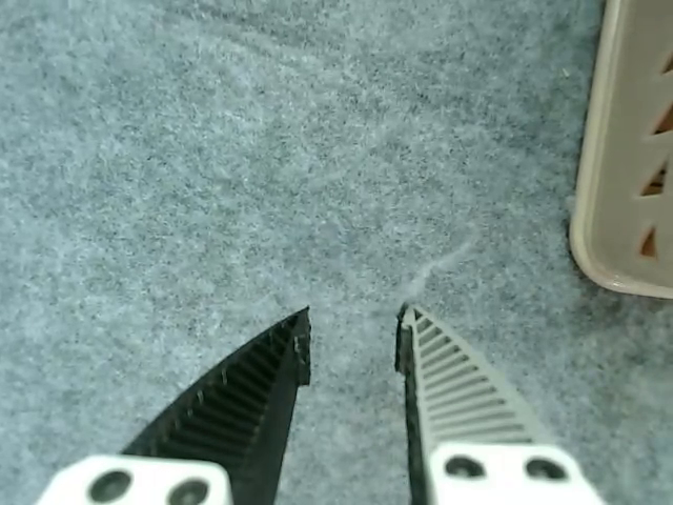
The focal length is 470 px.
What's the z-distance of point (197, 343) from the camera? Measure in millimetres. ~154 mm
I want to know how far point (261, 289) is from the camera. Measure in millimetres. ~153 mm
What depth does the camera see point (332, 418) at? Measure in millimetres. ~152 mm
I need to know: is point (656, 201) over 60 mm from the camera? yes
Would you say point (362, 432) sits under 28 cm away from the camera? yes
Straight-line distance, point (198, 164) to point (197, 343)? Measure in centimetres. ~5.8 cm
